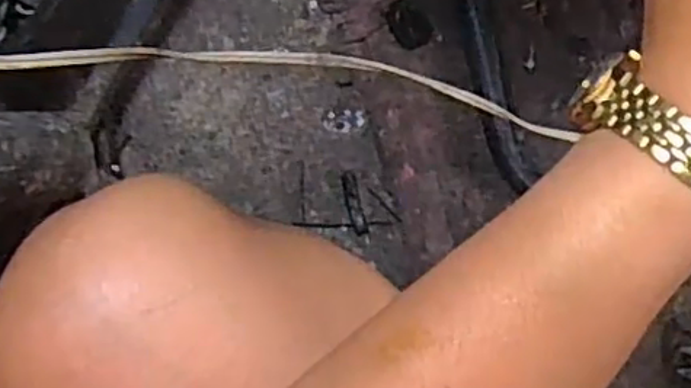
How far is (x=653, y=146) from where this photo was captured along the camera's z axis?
0.20 metres

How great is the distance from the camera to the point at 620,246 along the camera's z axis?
0.659 feet

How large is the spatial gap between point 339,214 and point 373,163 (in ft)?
0.14

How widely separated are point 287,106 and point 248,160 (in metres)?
0.05

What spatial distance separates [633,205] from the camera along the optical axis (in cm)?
20.0

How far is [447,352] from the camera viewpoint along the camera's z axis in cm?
20.9

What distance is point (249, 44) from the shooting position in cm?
61.0

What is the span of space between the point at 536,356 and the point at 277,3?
1.453 ft

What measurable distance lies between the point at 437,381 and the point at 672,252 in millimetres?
63

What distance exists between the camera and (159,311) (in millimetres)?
262

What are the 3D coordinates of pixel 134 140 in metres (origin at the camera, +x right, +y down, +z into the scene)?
(-0.155, -0.040, 0.632)

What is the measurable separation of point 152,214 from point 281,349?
0.195ft

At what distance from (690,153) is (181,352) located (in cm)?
15.6

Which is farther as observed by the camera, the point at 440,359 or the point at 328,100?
the point at 328,100

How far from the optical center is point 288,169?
61.5 centimetres

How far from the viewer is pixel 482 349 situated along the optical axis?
0.21 m

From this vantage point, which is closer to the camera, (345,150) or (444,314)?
(444,314)

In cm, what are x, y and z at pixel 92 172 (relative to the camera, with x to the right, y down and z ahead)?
(-16.8, -1.5, 57.2)

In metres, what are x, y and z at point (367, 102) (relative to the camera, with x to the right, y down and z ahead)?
(0.016, -0.065, 0.603)

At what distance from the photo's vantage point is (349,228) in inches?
24.06
